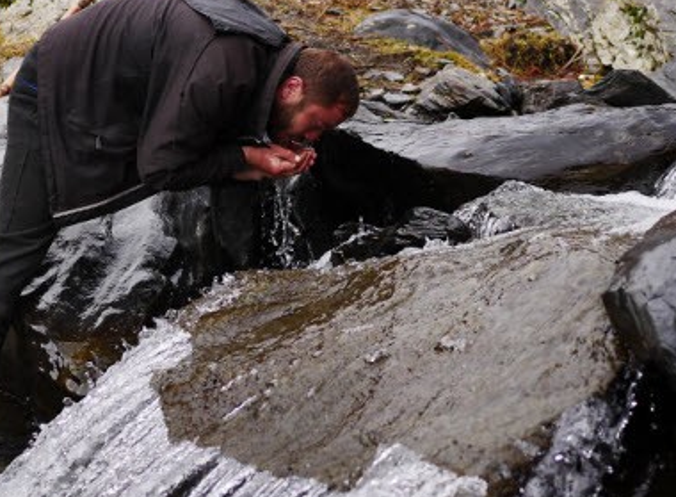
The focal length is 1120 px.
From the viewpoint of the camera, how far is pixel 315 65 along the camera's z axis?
17.5ft

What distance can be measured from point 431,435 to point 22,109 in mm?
3031

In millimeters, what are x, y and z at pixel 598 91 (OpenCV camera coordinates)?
(2164, -1296, 9500)

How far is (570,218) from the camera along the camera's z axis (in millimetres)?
6451

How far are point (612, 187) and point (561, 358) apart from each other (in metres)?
3.30

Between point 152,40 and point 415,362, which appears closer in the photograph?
point 415,362

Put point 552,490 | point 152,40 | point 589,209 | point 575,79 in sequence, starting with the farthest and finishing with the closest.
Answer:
point 575,79 → point 589,209 → point 152,40 → point 552,490

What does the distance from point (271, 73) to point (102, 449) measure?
6.31 feet

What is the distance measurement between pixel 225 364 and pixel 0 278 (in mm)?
1693

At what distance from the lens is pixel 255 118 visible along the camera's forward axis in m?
5.49

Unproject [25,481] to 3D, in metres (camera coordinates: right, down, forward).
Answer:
(-1.51, 1.12, 5.32)

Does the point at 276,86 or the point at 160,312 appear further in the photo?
the point at 160,312

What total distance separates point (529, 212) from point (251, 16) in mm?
2187

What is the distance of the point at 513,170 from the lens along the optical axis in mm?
7299

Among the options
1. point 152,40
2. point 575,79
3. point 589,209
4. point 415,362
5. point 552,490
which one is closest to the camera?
point 552,490

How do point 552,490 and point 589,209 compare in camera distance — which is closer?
point 552,490

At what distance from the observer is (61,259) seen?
21.1 feet

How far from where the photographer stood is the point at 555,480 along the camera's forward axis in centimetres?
392

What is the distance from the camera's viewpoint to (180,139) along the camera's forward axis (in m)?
5.25

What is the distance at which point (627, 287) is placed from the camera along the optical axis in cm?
429

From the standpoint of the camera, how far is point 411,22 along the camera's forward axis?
10734 mm

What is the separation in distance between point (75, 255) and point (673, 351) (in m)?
3.61

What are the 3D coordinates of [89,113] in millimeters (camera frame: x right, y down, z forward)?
(-1247, -678, 5649)
